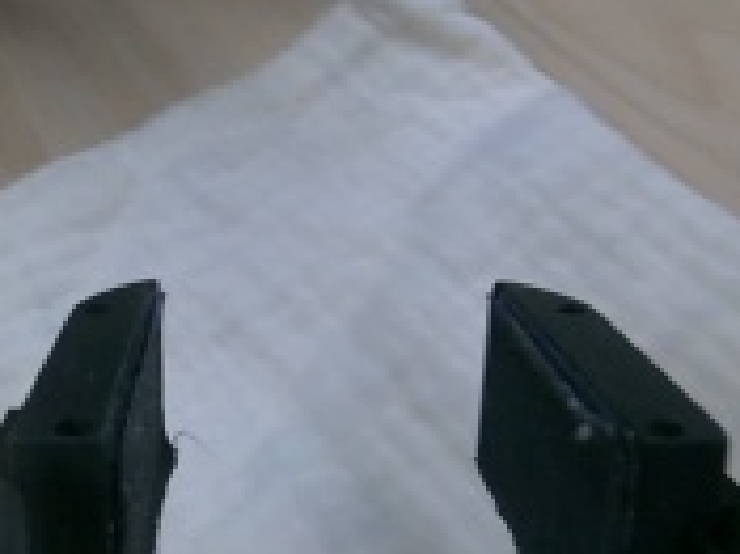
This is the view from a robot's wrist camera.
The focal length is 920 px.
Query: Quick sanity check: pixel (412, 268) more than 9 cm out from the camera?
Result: Yes.
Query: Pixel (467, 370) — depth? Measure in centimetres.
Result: 17.4 cm.
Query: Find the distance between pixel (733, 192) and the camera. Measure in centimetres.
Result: 19.3 cm.
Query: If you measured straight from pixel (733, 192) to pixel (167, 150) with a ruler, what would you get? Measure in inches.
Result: 4.8 in.
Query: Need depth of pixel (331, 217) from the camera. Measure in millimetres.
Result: 198 mm.
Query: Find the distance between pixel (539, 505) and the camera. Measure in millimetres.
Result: 86 mm.
